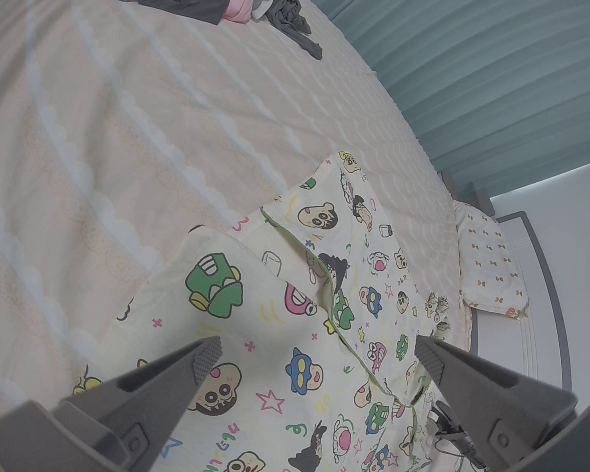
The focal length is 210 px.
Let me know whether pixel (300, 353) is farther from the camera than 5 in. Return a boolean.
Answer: true
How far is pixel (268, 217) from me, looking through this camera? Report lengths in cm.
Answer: It's 21.1 cm away.
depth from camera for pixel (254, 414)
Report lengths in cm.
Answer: The depth is 14.2 cm.
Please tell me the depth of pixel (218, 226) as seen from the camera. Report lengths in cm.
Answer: Approximately 18.0 cm.
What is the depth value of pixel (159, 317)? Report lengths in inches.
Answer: I'd estimate 5.1 in.
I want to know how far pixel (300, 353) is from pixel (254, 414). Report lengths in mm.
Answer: That's roughly 70 mm.
